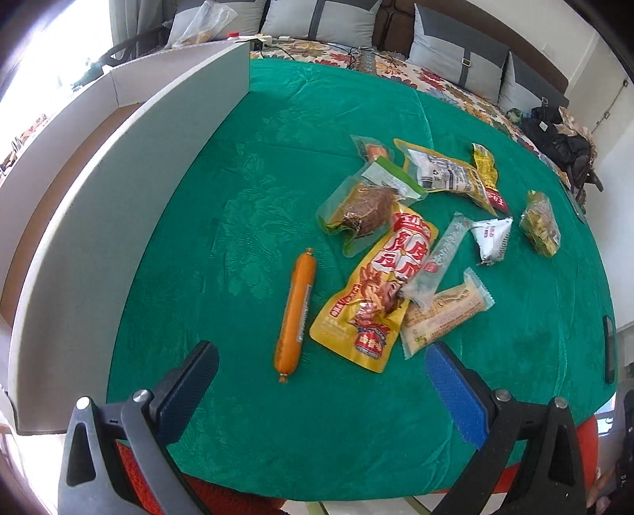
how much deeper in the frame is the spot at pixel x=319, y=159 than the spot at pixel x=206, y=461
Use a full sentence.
The spot at pixel x=319, y=159 is more remote from the camera than the spot at pixel x=206, y=461 by 13.8 centimeters.
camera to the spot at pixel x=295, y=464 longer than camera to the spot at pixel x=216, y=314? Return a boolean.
False
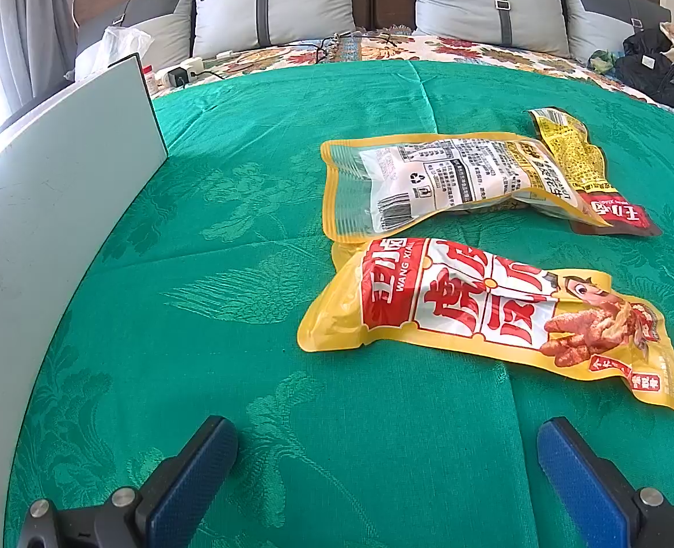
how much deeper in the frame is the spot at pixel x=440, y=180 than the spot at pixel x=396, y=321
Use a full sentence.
The spot at pixel x=440, y=180 is more remote from the camera than the spot at pixel x=396, y=321 by 4.1 centimeters.
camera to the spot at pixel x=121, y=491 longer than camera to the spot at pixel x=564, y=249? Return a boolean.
False
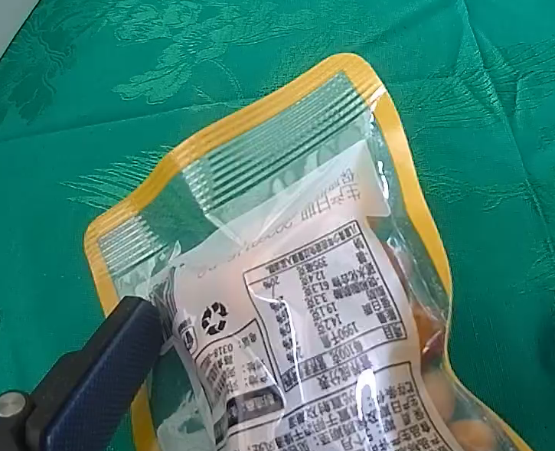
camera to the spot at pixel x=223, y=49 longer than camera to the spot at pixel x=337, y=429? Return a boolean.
True
